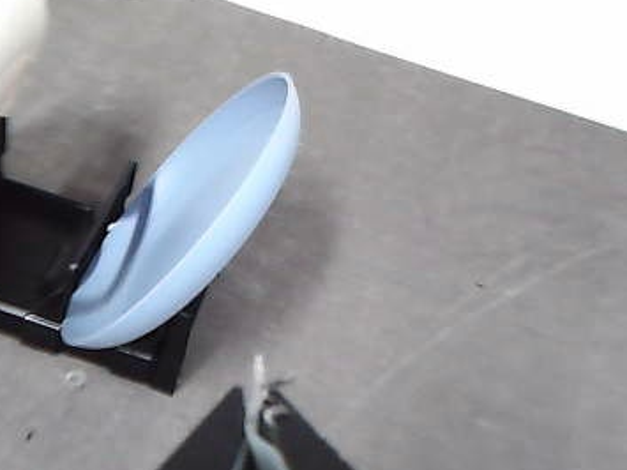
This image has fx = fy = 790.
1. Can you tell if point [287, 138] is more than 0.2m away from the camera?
Yep
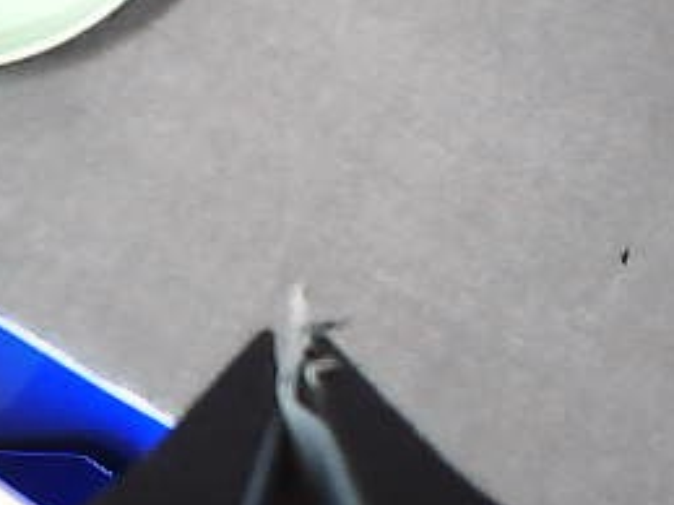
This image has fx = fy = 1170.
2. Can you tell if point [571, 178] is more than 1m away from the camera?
Nope
